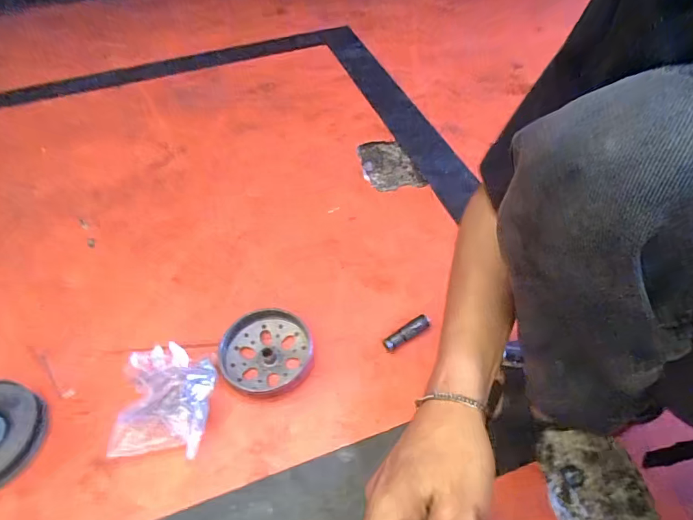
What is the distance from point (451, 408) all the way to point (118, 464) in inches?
19.52

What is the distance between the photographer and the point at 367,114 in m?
1.04

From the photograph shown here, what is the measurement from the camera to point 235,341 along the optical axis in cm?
62.7

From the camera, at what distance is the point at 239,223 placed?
32.34 inches

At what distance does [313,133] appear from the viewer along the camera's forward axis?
1006 millimetres

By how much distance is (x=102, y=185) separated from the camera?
0.92 metres

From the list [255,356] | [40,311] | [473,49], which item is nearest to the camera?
[255,356]

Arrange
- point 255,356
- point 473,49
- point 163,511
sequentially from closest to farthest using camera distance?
point 163,511
point 255,356
point 473,49

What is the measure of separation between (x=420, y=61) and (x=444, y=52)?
0.10 m

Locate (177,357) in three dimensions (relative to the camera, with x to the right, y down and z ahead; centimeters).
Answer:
(-22.4, 13.0, 54.3)

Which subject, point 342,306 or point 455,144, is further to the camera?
point 455,144

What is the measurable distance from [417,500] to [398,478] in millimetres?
16

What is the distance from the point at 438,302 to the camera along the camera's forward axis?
2.118 feet

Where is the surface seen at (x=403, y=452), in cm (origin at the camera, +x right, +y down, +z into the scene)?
(3.6, 11.9, 24.6)

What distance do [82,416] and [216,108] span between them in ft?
2.74

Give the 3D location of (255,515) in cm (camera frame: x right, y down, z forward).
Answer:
(-11.0, 30.8, 47.8)

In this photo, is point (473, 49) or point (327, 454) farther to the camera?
point (473, 49)

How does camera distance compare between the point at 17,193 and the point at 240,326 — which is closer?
the point at 240,326

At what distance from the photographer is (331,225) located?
0.80 m

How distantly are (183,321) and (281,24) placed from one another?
1.33 metres

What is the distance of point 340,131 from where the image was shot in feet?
3.25

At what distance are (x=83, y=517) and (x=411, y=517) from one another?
48.3 centimetres

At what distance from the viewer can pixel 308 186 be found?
0.87m
